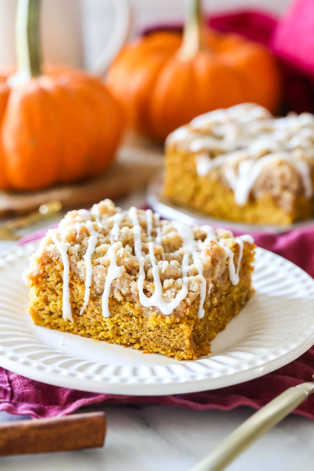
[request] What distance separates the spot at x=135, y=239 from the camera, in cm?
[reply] ~33.9 centimetres
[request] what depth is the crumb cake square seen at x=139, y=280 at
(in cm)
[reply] ~31.5 centimetres
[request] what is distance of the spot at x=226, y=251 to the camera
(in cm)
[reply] ~33.2 centimetres
